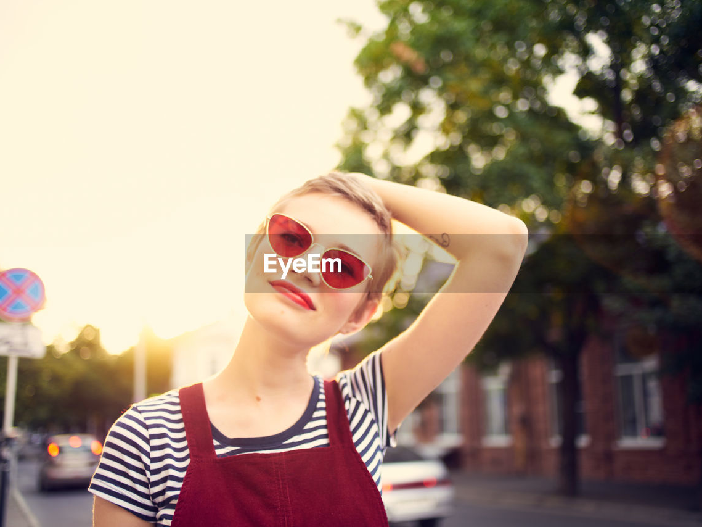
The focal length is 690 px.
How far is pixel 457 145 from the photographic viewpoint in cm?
1407

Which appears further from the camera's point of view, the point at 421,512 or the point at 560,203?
the point at 560,203

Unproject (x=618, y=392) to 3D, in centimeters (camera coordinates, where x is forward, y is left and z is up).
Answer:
(1929, -753, -362)

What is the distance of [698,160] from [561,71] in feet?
11.5

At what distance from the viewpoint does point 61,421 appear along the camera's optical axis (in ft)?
172

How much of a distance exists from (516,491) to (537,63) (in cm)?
1044

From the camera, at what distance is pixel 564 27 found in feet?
31.4

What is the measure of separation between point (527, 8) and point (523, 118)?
2248 mm

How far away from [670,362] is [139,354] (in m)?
21.9

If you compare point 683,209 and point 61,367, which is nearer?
point 683,209

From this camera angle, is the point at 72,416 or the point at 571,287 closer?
the point at 571,287

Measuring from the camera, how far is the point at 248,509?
1360 mm

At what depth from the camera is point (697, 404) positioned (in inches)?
468

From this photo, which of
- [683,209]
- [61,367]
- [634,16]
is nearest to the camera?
[634,16]

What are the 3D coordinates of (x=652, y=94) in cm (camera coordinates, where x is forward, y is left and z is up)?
(769, -338, 189)

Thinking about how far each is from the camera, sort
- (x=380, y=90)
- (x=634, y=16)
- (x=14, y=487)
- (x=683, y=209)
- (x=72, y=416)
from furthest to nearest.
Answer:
(x=72, y=416) > (x=14, y=487) > (x=380, y=90) > (x=683, y=209) > (x=634, y=16)

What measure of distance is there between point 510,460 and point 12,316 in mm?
19609

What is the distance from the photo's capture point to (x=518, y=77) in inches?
520

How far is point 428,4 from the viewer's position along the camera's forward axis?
14.6 meters

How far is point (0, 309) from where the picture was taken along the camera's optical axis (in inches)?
274

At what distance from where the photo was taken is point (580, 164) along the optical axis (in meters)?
12.7

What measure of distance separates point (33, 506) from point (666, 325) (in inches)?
557

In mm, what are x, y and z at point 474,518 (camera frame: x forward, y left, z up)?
(12897, -2311, -4777)
